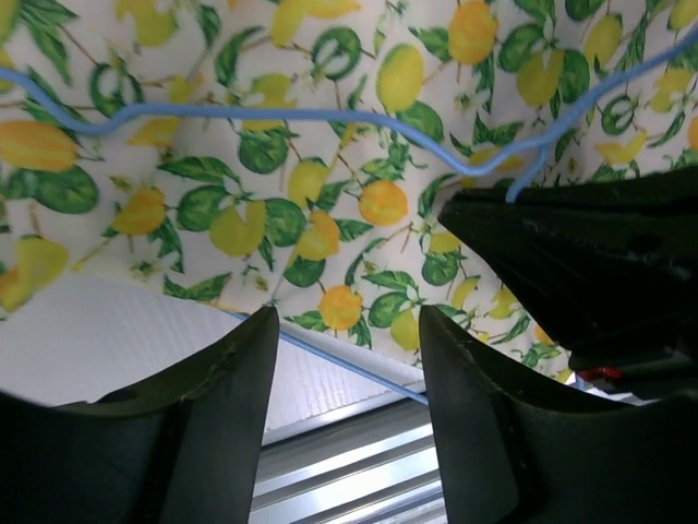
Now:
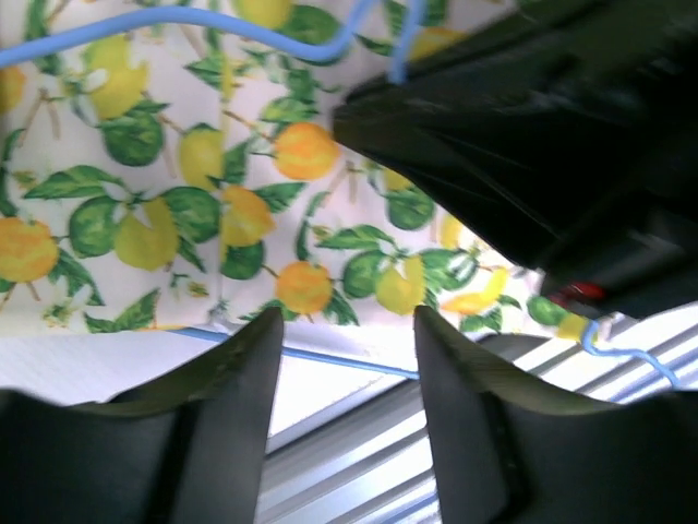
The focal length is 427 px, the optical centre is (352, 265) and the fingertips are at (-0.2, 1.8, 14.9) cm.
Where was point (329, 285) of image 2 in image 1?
[360, 311]
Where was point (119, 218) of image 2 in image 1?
[223, 207]
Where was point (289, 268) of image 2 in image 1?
[336, 288]
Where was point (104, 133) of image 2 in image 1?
[241, 140]
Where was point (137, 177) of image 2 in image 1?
[253, 181]
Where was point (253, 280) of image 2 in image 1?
[306, 289]
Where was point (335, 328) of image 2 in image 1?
[353, 346]
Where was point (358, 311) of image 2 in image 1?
[374, 338]
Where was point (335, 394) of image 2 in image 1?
[348, 398]
